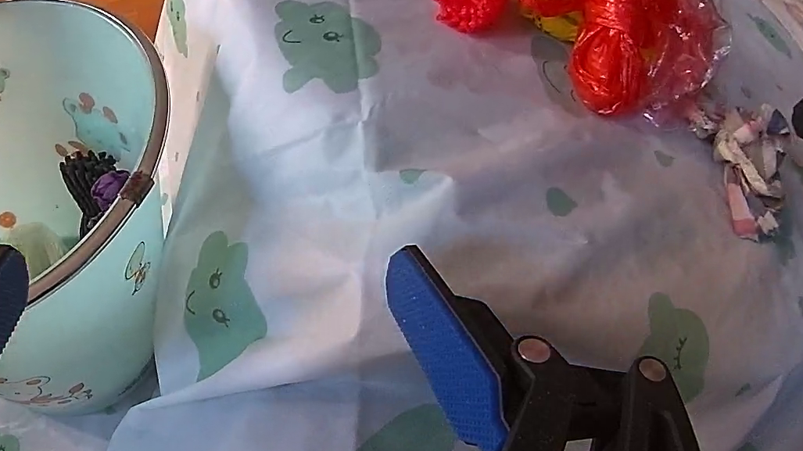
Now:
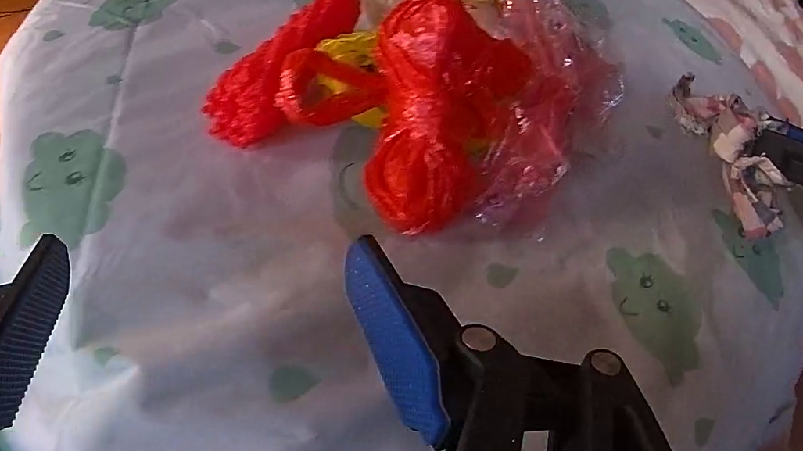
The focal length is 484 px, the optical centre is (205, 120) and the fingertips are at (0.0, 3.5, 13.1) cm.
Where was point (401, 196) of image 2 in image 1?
[603, 78]
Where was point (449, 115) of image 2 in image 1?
[635, 19]
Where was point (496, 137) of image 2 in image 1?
[659, 48]
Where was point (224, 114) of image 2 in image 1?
[453, 2]
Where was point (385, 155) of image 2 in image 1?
[588, 45]
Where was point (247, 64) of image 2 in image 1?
out of view
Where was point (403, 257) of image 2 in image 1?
[602, 130]
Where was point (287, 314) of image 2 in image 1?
[545, 150]
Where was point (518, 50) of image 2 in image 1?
out of view
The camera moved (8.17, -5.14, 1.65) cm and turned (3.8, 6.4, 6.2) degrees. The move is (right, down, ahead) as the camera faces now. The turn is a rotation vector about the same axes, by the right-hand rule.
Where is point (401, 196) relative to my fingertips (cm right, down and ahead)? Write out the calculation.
Same point in image 1: (603, 78)
Lens distortion: too large to triangulate
Depth by eye ≈ 15.7 cm
Right of the camera ≈ 6.8 cm
Down from the camera ≈ 2.7 cm
From the fingertips = (right, down, depth) − fingertips = (6.8, 2.7, 15.7) − (0.0, 3.5, 13.1) = (6.8, -0.8, 2.6) cm
Between the fingers? no
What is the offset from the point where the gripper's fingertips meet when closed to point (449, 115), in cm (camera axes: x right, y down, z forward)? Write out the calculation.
Same point in image 1: (635, 19)
Lens distortion: too large to triangulate
Depth by eye ≈ 15.1 cm
Right of the camera ≈ 8.3 cm
Down from the camera ≈ -0.2 cm
From the fingertips = (right, down, depth) − fingertips = (8.3, -0.2, 15.1) − (0.0, 3.5, 13.1) = (8.3, -3.7, 2.0) cm
Between the fingers? no
